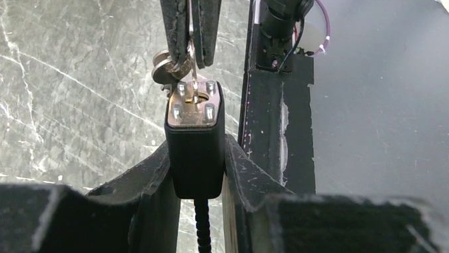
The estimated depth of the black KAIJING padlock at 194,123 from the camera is 9.0 centimeters.
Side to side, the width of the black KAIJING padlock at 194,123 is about 1.9 centimeters.
